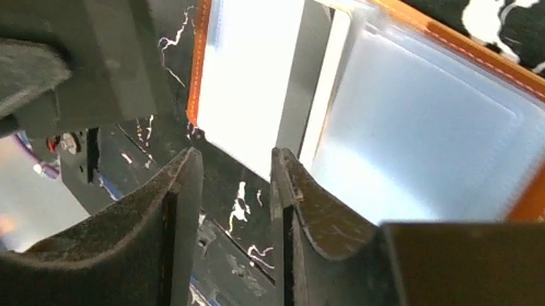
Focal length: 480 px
find the forward offset of the card holder near (335, 79) from the fingertips along the gripper's axis
[centimeters]

about 3.4 centimeters

Which way is the card holder near (335, 79) from the gripper, left or right?

right

